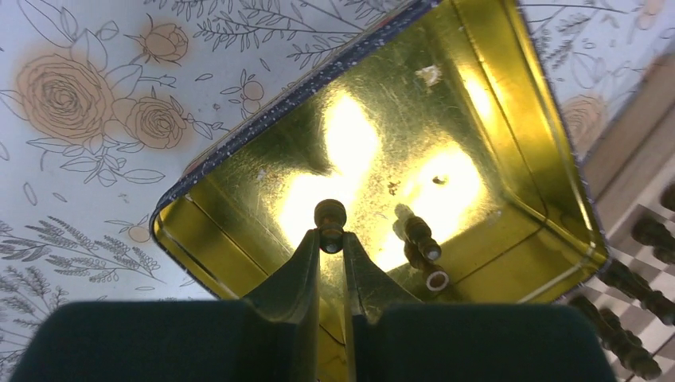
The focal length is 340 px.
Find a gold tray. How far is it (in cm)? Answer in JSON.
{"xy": [427, 137], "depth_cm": 19.2}
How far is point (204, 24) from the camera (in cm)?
15.8
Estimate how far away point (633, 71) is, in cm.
19.7
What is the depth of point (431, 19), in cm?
16.6
